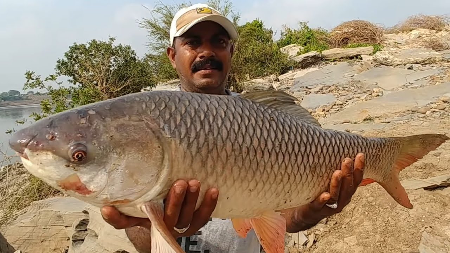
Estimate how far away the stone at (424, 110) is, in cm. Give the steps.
Opposite edges: (417, 110), (430, 110)
Real size ≈ 20.3 cm
Size in the image = 430 - 417 = 13 px
Focal length ≈ 370 px
Distance from the camera = focal length × real size / size in the image = 370 × 20.3 / 13 = 577.8 cm
